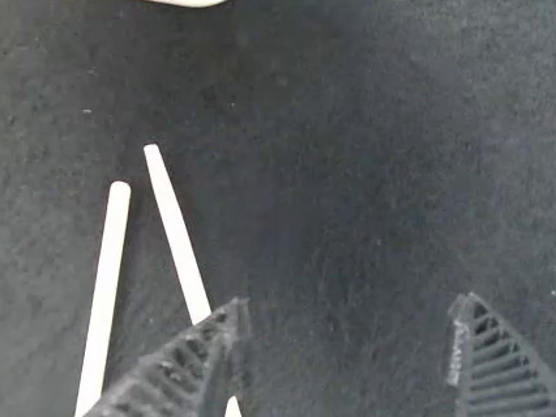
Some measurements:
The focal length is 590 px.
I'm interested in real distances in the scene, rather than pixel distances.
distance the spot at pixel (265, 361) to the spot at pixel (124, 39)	0.106 m.
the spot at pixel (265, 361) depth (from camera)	0.165 m.
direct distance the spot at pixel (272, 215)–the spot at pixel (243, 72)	0.045 m.
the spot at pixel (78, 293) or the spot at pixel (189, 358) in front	The spot at pixel (189, 358).
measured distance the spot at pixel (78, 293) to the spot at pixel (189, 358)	0.071 m.
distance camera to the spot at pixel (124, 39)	0.186 m.
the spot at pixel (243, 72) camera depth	0.184 m.
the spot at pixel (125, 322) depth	0.168 m.
